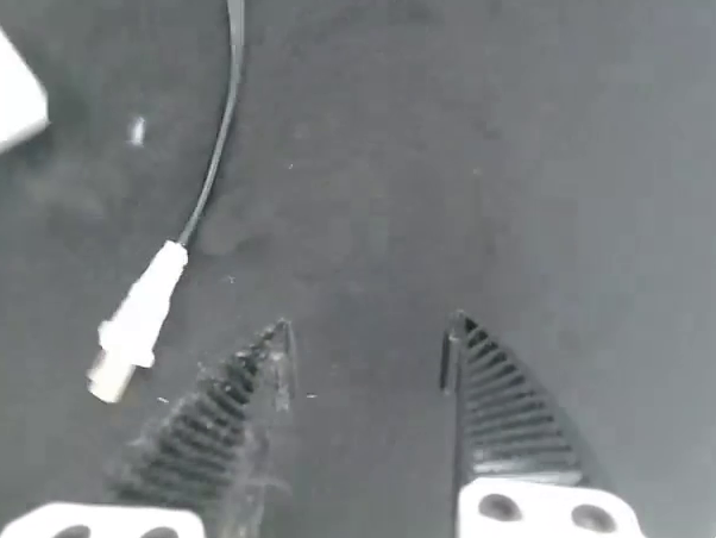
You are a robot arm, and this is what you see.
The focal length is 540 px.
Is the loose plug near (136, 327) set back farther from the camera than the surface at (332, 486)?
=> nope
how far away is the surface at (363, 526) from the camera in this shot
[centimeters]
=> 24.3
Q: distance between the surface at (332, 486) and the loose plug near (136, 327)? [centimeters]
=> 10.9
What distance is the surface at (515, 415) from the camera at? [centimeters]
=> 9.7
How far is the surface at (280, 225) from where the picture was taken? [centimeters]
=> 20.1
Give me the depth of the surface at (445, 27). [centimeters]
=> 21.7
The surface at (1, 206) — depth? [centimeters]
=> 16.1
